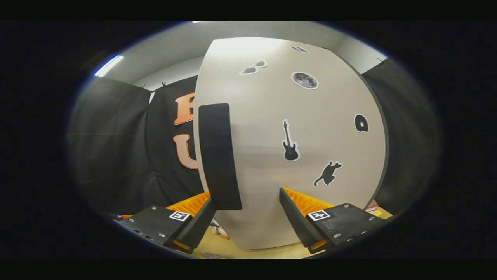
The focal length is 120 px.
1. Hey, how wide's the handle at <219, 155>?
3.3 cm
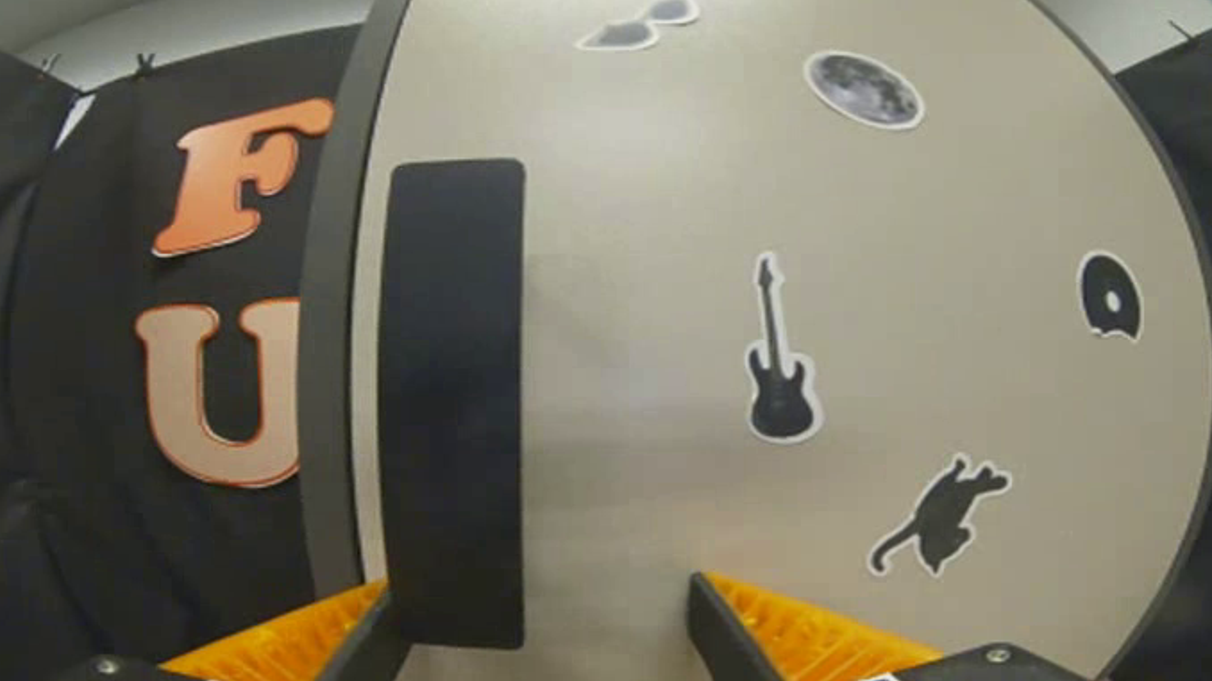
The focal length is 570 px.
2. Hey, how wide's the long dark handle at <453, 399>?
3.1 cm
